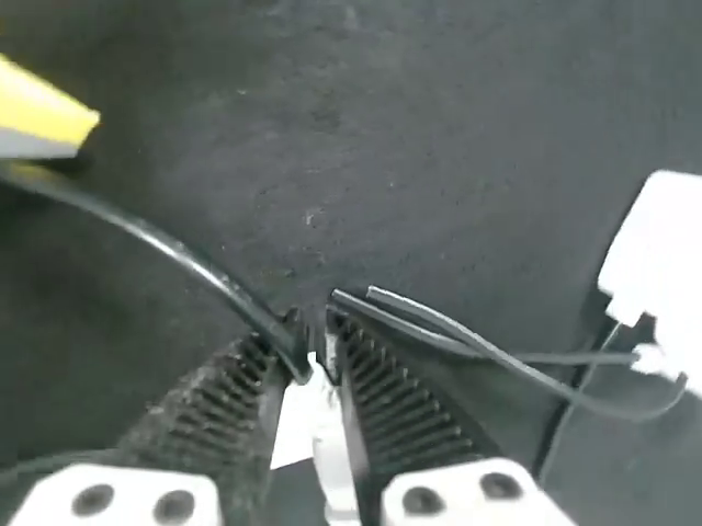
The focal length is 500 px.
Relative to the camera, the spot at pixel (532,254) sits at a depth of 19.1 centimeters.
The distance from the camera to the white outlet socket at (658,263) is 18.6 centimeters.
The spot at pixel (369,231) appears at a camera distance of 17.4 centimeters.
